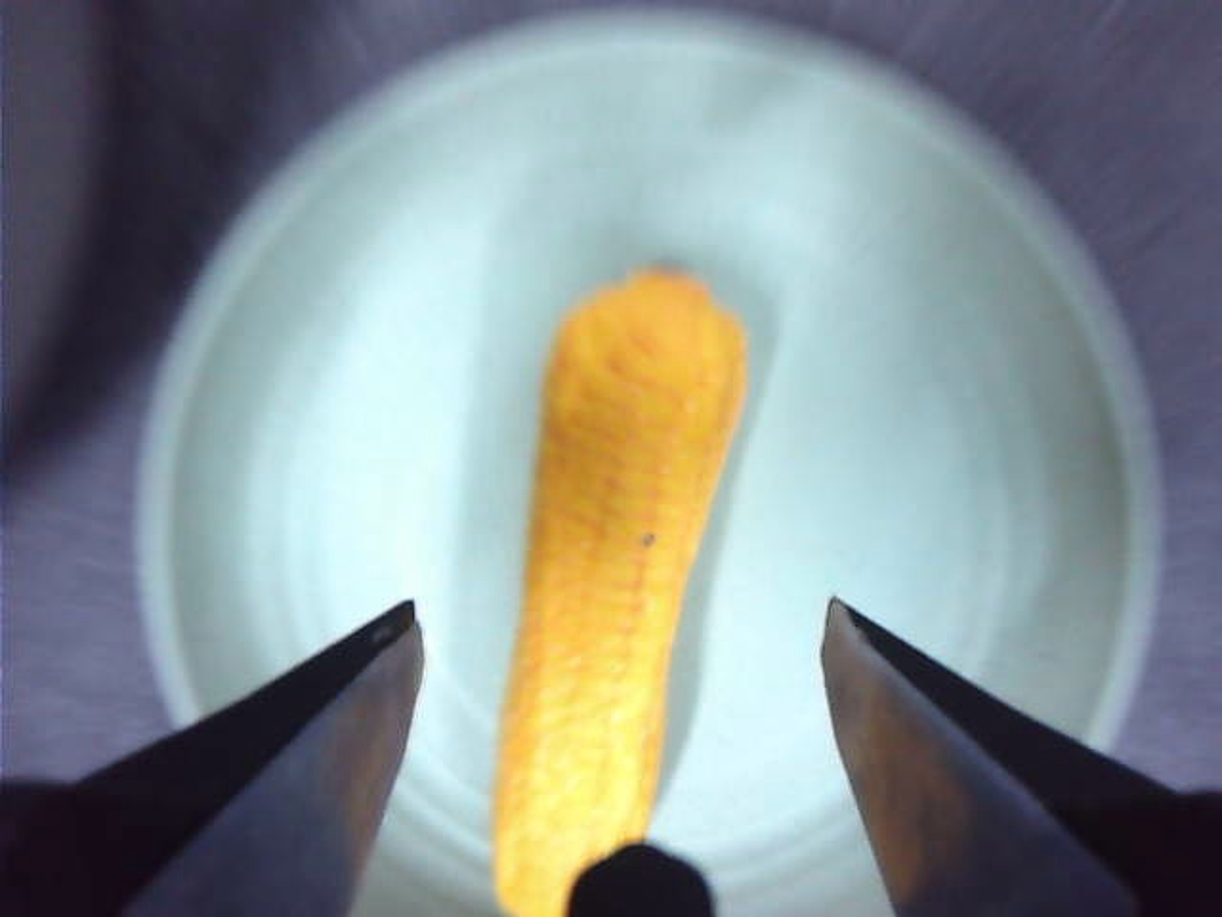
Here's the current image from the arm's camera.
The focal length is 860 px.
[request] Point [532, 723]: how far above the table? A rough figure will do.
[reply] approximately 4 cm
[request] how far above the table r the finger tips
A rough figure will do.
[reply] approximately 6 cm
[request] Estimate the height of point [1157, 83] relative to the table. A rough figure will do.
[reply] approximately 0 cm
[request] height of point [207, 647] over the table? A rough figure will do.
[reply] approximately 2 cm
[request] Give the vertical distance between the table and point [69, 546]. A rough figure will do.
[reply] approximately 0 cm
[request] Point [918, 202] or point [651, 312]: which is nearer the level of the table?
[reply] point [918, 202]
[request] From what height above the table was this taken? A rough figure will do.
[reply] approximately 20 cm
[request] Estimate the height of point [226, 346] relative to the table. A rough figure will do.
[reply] approximately 2 cm
